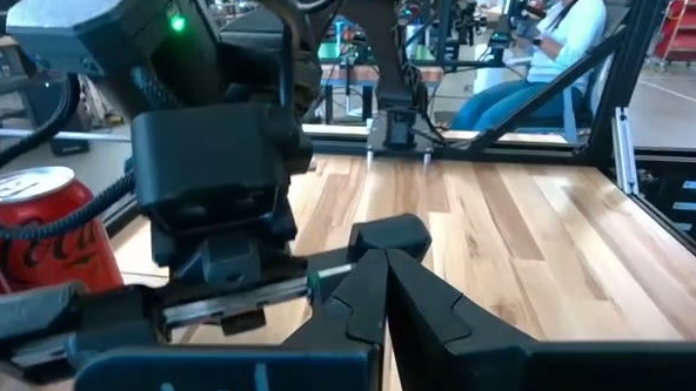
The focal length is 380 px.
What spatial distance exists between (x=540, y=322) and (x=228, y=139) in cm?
35.0

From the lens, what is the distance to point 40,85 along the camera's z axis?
9.682ft

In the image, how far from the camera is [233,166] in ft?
0.434

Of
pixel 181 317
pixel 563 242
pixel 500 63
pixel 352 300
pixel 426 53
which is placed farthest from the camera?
pixel 426 53

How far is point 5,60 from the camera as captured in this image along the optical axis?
10.028 ft

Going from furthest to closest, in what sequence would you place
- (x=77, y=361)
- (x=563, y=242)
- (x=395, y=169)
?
(x=395, y=169)
(x=563, y=242)
(x=77, y=361)

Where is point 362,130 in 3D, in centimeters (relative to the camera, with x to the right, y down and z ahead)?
(3.3, -14.5, 86.1)

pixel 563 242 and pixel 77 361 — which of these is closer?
pixel 77 361

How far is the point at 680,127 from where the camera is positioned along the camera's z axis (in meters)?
2.881

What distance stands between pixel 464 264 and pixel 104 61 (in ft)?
1.298

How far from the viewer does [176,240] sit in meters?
0.156

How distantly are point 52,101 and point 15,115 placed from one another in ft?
1.702

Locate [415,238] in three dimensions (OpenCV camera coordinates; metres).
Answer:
(0.030, 0.020, 0.170)

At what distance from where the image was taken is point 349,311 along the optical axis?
2.67 inches

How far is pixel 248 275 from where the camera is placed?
6.35 inches

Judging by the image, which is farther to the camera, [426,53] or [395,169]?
[426,53]

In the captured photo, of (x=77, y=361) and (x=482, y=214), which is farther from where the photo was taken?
(x=482, y=214)

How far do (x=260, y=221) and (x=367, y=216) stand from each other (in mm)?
383

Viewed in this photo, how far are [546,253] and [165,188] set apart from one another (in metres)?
0.455

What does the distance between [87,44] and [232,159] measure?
72mm

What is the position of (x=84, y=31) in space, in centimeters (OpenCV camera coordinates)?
(-9.6, -6.0, 13.9)

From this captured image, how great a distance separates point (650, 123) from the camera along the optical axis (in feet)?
9.664

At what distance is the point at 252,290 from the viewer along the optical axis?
16.9 centimetres
